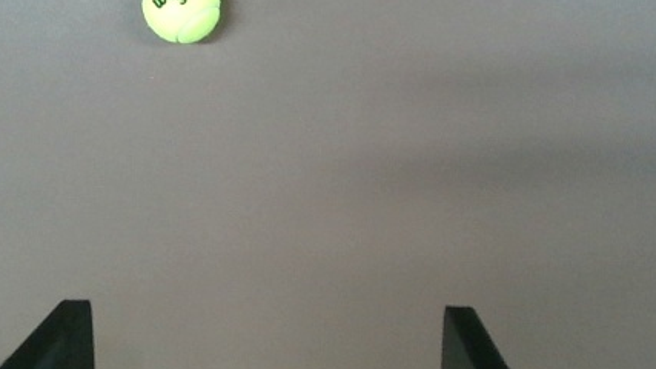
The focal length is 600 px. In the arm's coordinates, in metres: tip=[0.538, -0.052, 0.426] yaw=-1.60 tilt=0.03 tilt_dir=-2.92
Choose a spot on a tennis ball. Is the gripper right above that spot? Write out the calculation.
Tennis ball: pixel (180, 3)
Spot straight below the gripper: (292, 124)
Gap right in the image ≈ -0.093 m
Gap up in the image ≈ 0.116 m
Image right, in the arm's axes = (cos(yaw), sin(yaw)) = (cos(-1.60), sin(-1.60)) = (-0.029, -1.000)
Image up, in the arm's axes = (-sin(yaw), cos(yaw)) = (1.000, -0.029)
Move = gap right × image right + gap up × image up = -0.093 × (-0.029, -1.000) + 0.116 × (1.000, -0.029) = (0.119, 0.090) m
New position = tip + move = (0.538, -0.052) + (0.119, 0.090) = (0.657, 0.038) m
Distance to move = √(0.119² + 0.090²) = 0.149 m
Lined up (within 0.02 m)? 0.149 ≥ 0.02, so no
